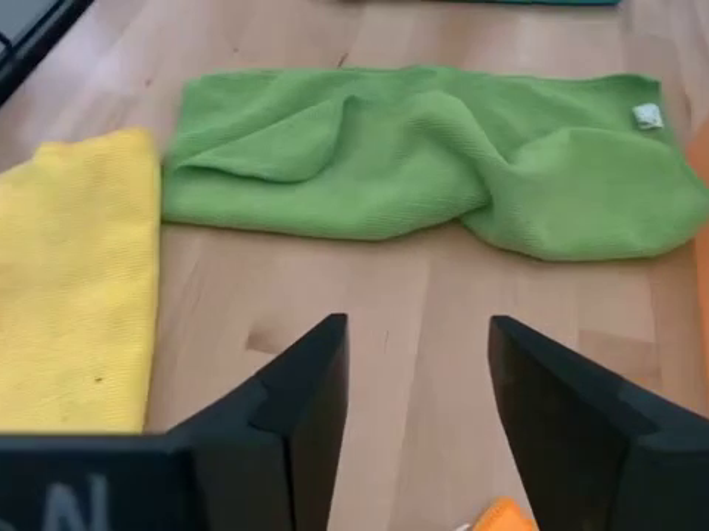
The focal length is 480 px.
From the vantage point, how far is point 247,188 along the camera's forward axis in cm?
30.8

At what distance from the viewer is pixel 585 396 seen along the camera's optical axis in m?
0.066

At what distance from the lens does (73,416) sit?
0.224 metres

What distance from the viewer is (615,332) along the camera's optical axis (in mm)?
275

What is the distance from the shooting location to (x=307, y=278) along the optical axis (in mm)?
282

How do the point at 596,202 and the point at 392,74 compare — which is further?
the point at 392,74

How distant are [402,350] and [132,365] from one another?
5.46 inches

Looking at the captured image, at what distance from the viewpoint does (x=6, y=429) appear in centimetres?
22.0

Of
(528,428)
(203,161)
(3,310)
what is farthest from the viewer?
(203,161)

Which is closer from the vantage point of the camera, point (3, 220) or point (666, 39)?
point (3, 220)

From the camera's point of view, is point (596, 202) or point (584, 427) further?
point (596, 202)

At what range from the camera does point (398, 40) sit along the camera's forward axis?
16.16 inches

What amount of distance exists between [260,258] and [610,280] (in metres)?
0.216

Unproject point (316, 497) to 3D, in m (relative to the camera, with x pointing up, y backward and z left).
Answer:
(-0.038, -0.077, 0.006)

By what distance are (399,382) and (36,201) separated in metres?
0.237

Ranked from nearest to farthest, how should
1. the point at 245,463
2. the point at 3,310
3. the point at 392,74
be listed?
the point at 245,463 < the point at 3,310 < the point at 392,74

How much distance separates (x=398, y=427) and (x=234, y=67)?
30.5cm

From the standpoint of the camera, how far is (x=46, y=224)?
0.918 ft

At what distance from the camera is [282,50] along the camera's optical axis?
15.65 inches

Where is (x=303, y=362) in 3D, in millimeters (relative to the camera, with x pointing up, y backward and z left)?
(-16, -81, 9)

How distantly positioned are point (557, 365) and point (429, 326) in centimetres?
19.4

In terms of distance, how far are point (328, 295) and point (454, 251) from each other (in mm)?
84

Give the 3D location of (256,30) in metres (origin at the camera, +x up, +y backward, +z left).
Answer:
(0.203, -0.412, 0.084)
